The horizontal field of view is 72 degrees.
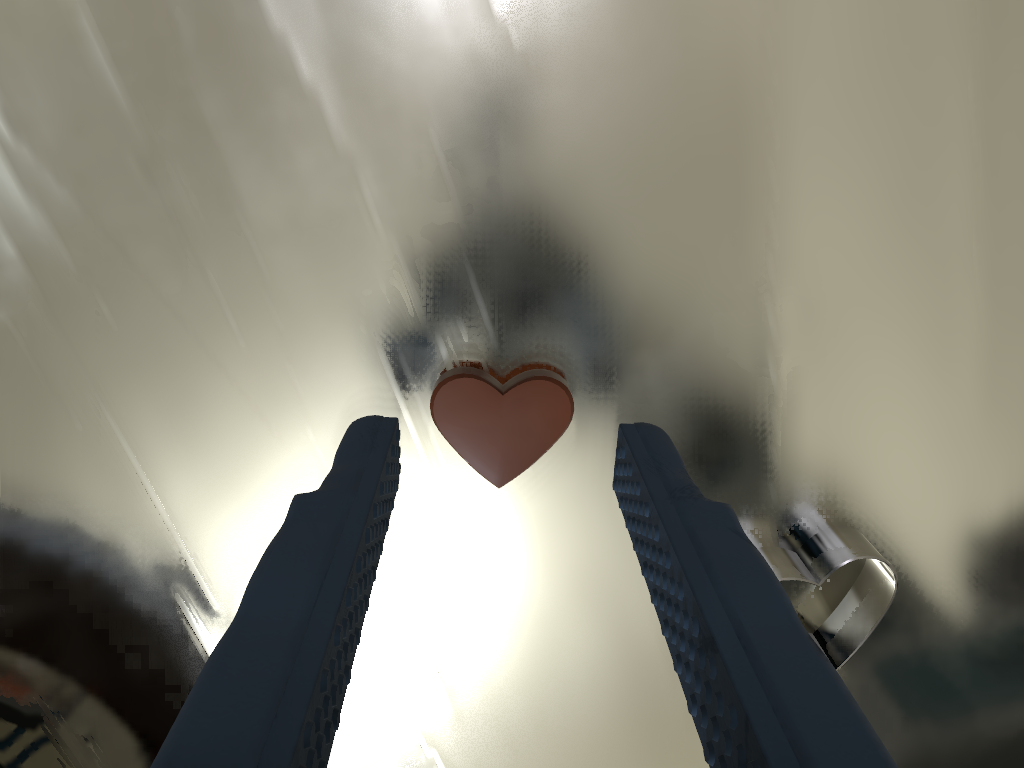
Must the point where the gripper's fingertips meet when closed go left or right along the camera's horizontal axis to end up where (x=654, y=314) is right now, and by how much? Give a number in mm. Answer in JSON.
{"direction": "right", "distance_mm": 38}

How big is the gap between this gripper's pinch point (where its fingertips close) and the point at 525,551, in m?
0.05

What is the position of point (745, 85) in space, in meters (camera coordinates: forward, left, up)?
(0.166, -0.055, 0.070)

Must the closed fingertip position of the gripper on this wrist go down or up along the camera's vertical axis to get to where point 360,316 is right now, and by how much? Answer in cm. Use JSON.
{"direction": "up", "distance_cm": 3.3}

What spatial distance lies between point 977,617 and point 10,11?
0.31m

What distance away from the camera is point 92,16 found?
157mm

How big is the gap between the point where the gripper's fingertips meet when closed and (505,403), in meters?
0.02

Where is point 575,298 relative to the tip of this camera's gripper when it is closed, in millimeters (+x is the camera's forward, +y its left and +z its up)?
(15, -17, 38)

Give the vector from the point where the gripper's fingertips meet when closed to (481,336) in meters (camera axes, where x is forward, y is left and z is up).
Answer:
(0.018, 0.007, 0.028)

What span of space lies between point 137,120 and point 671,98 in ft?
0.41

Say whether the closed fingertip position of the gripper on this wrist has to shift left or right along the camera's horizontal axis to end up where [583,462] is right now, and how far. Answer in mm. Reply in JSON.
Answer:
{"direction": "right", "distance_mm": 21}

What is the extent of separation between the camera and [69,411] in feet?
0.62

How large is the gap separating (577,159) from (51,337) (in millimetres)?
141

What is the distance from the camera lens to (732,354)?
0.19m

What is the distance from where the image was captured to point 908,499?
0.21 m

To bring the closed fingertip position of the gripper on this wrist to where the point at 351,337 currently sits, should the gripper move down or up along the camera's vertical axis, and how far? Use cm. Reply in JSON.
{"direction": "up", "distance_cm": 2.8}

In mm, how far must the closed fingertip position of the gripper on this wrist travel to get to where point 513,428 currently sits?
19

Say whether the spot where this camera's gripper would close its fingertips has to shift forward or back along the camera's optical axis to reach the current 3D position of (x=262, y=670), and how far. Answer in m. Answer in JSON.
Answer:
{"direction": "back", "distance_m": 0.082}

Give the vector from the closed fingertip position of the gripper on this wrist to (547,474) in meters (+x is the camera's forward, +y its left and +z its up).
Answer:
(0.032, -0.011, -0.009)

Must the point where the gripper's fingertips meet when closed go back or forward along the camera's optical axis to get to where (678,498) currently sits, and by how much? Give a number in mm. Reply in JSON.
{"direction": "back", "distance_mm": 38}
